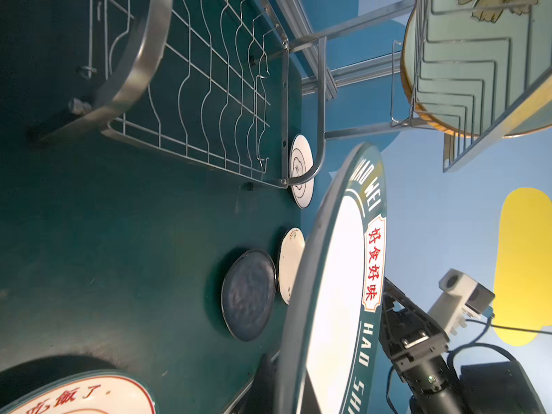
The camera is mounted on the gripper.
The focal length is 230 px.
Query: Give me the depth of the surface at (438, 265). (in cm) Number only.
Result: 62.1
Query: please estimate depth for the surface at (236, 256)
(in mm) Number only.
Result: 421
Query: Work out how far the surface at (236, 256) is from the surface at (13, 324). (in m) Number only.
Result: 0.281
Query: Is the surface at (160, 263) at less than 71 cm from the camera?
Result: Yes
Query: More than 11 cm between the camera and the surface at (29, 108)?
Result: Yes
